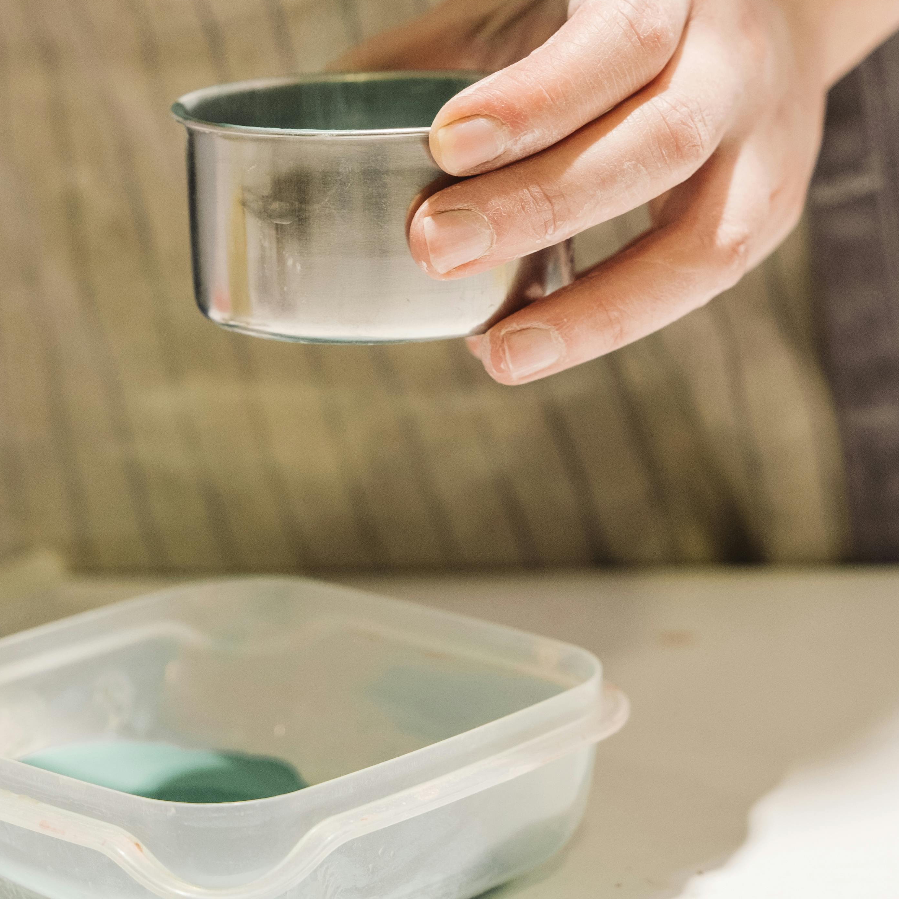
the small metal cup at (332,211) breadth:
8 cm
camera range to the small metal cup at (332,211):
57 cm
